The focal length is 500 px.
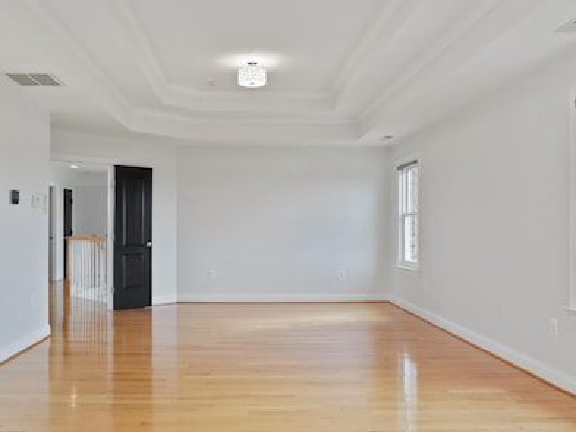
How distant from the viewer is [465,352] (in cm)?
497

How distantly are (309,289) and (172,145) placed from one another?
314cm

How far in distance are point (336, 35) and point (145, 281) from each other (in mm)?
4539

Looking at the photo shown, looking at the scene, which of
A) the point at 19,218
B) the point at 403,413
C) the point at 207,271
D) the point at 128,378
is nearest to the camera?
the point at 403,413

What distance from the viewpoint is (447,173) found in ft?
19.9

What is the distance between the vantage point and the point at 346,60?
5.26 meters

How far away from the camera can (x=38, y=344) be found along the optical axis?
193 inches

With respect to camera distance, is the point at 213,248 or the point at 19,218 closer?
the point at 19,218

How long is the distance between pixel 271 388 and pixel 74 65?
10.0 feet

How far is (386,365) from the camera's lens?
4431 mm

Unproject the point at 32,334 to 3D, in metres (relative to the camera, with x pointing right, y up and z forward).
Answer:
(-2.59, -1.21, 4.87)

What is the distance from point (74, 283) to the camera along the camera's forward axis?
9.02 metres

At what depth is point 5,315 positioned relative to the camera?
4.34 metres

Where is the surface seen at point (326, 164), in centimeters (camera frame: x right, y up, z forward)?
(59, 81, 815)

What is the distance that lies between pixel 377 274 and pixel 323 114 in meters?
2.78

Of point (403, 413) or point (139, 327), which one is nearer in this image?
point (403, 413)

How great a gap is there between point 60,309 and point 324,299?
4.02m

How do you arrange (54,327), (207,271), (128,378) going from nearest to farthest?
1. (128,378)
2. (54,327)
3. (207,271)

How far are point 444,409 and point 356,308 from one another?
13.6 feet

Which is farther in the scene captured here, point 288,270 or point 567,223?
point 288,270

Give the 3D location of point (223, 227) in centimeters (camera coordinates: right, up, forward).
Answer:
(-104, -19, 793)

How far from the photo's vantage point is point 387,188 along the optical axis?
324 inches

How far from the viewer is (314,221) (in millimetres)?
8116
